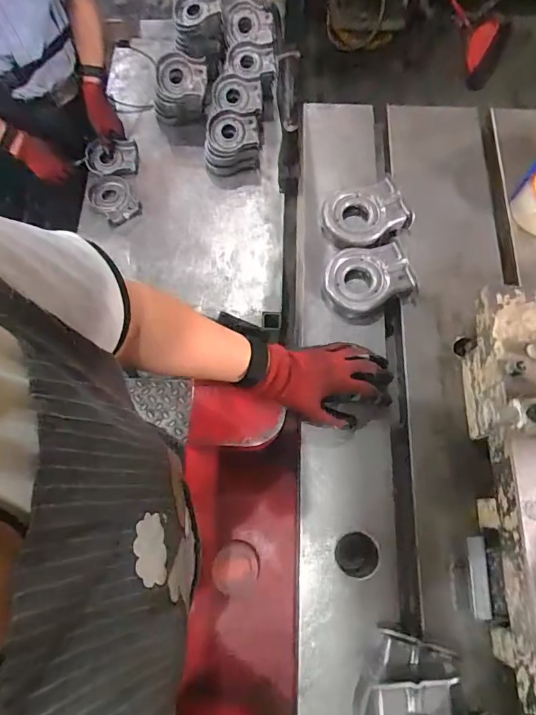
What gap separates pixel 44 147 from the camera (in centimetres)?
112.0

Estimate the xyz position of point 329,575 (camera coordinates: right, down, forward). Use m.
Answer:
(0.074, 0.259, 0.533)

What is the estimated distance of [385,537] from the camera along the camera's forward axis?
54.7 centimetres

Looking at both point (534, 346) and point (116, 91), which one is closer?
point (534, 346)

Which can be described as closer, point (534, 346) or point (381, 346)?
point (534, 346)

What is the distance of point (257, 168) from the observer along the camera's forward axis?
3.767ft

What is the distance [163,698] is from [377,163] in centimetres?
75.0

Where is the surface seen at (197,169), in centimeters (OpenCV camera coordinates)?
(-18.6, -49.2, 117.2)

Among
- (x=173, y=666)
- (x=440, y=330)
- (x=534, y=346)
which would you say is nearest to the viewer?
(x=173, y=666)

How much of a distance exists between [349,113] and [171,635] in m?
0.77

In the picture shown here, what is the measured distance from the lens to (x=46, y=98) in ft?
3.42

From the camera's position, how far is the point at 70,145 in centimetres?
112.5

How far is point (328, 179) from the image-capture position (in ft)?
2.48

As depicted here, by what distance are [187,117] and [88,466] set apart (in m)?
1.14

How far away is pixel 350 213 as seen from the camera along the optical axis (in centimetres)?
68.1

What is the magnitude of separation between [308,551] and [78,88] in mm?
1124

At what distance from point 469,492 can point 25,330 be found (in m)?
0.53

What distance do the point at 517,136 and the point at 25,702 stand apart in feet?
3.08

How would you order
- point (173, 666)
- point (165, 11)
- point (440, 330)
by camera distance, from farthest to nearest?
point (165, 11)
point (440, 330)
point (173, 666)

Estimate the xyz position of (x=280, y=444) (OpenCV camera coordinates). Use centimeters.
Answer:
(1.7, 12.0, 61.8)

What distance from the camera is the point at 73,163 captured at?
1157 mm

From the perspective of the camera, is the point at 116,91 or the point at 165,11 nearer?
the point at 116,91

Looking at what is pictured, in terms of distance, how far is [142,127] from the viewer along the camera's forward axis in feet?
4.01
